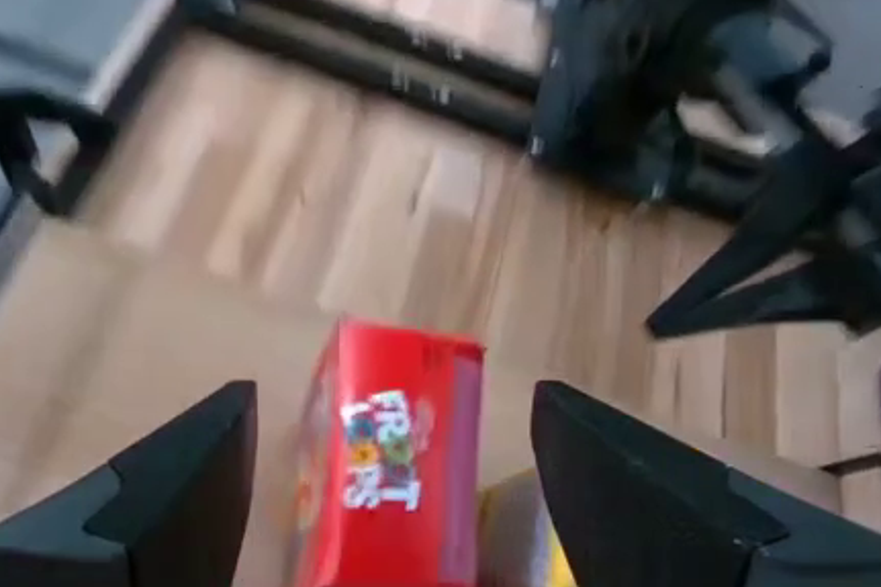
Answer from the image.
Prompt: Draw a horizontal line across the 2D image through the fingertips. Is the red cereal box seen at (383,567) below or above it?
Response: below

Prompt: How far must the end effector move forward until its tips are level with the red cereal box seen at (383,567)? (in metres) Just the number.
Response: 0.028

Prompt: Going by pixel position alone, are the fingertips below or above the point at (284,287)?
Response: below

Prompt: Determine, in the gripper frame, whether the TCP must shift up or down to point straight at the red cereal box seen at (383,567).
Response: down

